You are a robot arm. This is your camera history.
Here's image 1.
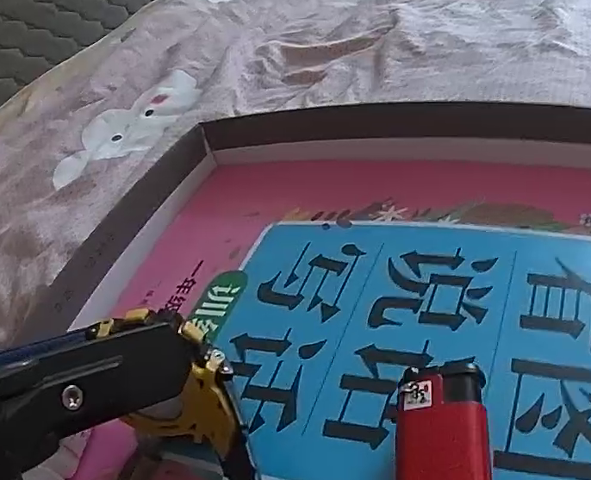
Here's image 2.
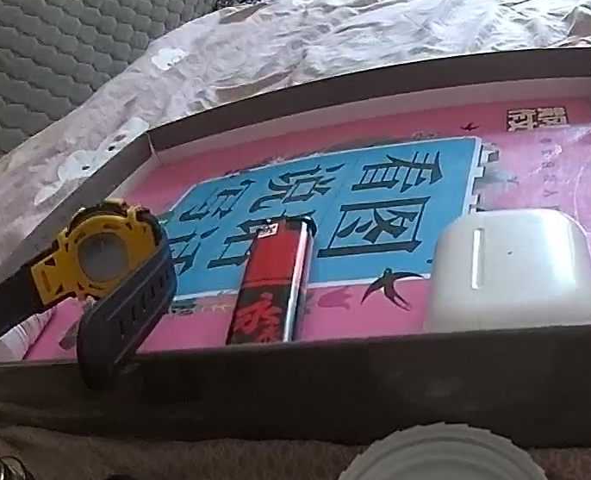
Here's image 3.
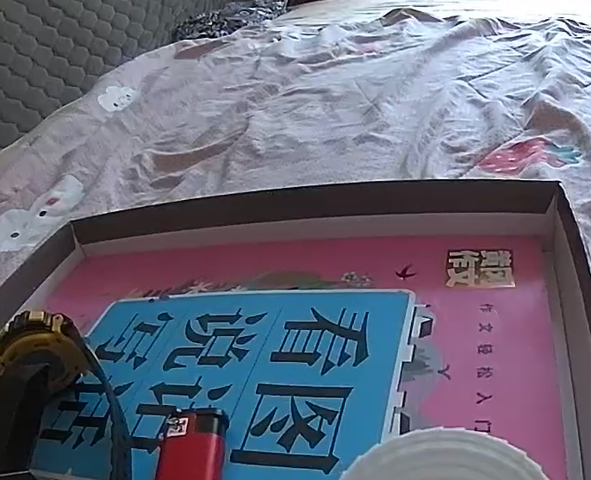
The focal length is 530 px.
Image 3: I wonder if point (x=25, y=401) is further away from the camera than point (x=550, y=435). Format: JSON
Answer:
{"value": true}
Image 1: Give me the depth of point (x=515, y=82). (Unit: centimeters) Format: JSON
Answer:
{"value_cm": 29.0}
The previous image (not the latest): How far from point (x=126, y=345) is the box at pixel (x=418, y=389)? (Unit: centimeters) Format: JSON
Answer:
{"value_cm": 7.0}
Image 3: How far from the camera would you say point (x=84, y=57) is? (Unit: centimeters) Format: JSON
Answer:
{"value_cm": 109.2}
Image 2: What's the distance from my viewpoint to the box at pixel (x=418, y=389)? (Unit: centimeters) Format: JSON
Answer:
{"value_cm": 10.5}
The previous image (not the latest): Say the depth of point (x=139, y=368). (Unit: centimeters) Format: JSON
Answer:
{"value_cm": 13.2}
